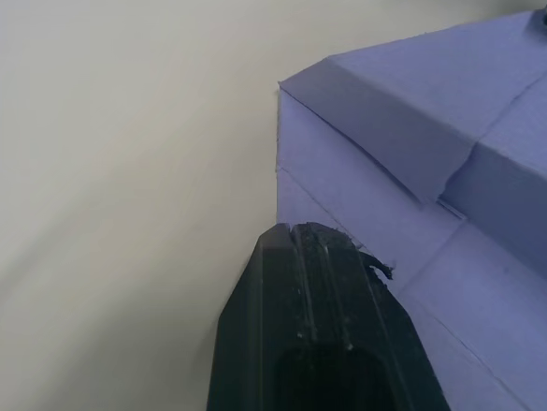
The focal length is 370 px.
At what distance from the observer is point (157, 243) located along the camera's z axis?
3.73 inches

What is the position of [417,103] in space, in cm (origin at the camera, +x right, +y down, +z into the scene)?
(3.9, -2.8, 10.0)

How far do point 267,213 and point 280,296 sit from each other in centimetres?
4.3

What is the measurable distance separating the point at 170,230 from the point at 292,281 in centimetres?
4.5

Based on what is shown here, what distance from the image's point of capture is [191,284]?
0.292 ft

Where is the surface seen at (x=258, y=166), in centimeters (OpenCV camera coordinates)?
(-0.4, -1.2, 11.0)

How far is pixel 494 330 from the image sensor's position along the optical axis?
0.084 m

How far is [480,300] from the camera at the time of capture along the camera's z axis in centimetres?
8.8

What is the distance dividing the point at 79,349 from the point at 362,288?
0.063m

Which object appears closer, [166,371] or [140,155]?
[166,371]

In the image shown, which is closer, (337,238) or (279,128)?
(337,238)

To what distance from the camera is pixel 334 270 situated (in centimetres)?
6.8

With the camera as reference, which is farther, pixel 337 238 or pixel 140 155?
pixel 140 155

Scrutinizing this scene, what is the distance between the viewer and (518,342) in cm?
8.3

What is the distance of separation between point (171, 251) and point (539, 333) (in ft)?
0.290

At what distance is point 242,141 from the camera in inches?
4.54

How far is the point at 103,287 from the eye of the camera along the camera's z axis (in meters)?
0.088

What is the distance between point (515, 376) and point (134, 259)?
0.091 meters

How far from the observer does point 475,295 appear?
8.9 cm

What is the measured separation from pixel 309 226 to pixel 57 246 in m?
0.065

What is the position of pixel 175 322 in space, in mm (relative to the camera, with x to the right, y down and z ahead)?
(-22, 27, 84)
